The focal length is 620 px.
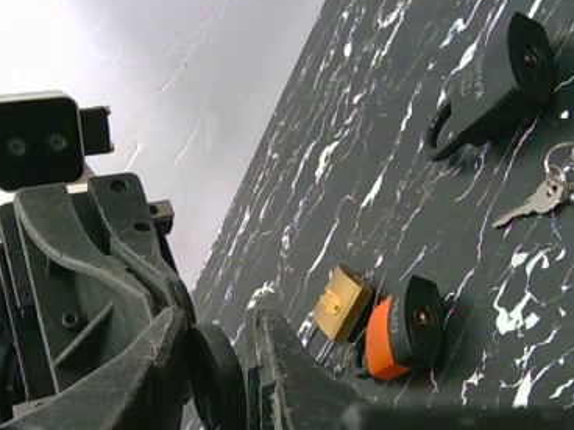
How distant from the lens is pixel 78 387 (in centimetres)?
8.9

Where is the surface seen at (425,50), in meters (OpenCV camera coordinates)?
(0.103, -0.123, 0.475)

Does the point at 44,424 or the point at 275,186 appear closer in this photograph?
the point at 44,424

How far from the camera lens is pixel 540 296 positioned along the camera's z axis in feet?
0.875

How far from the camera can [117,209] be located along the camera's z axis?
0.803 ft

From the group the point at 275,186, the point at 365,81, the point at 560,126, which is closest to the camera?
the point at 560,126

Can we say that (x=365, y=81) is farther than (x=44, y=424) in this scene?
Yes

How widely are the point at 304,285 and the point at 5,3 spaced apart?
0.528 metres

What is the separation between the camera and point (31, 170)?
279 millimetres

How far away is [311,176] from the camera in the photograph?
1.920 feet

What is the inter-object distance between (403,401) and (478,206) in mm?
111

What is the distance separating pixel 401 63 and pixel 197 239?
0.431 metres

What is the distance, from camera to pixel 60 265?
0.749 ft

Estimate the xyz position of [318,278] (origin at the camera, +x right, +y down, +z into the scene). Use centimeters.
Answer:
(2.4, 4.9, 47.8)

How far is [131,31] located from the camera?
2.541ft

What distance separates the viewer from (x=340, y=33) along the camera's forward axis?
683mm

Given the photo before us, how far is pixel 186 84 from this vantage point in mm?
804

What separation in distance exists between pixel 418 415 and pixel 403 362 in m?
0.282

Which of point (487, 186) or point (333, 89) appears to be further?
point (333, 89)

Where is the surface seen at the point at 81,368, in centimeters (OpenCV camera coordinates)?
(-7.4, 5.5, 21.3)

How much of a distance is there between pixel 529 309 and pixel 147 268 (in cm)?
16.9

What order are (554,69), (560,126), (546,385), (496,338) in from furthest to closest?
1. (554,69)
2. (560,126)
3. (496,338)
4. (546,385)

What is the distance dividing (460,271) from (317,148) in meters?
0.303
